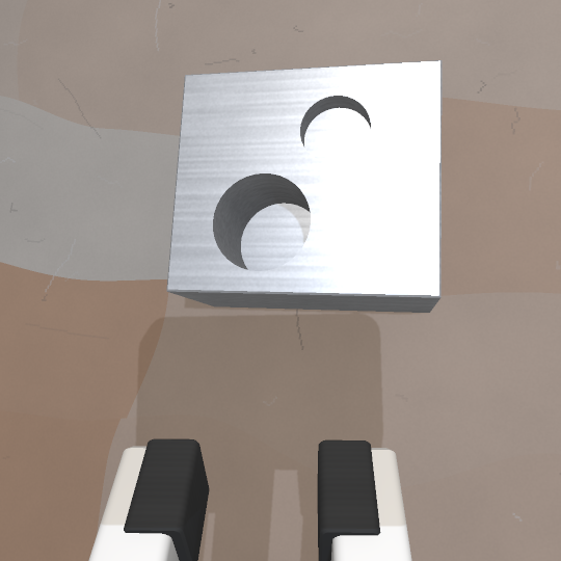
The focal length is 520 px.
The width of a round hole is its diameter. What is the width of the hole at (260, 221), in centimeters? 2.6
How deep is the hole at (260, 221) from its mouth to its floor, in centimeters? 2.6
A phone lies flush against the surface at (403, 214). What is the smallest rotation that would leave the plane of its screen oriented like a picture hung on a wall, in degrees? 90
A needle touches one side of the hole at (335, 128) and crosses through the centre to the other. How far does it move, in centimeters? 1.9
